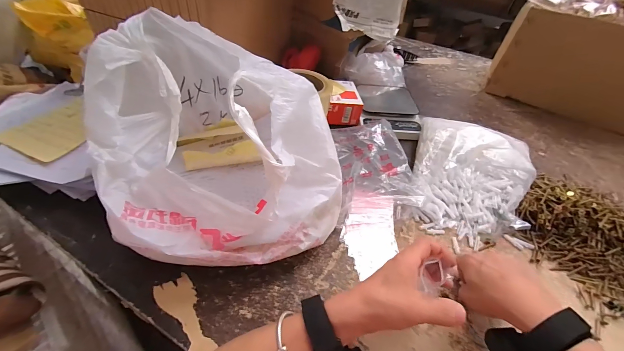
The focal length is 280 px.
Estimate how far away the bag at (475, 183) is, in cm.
50.3
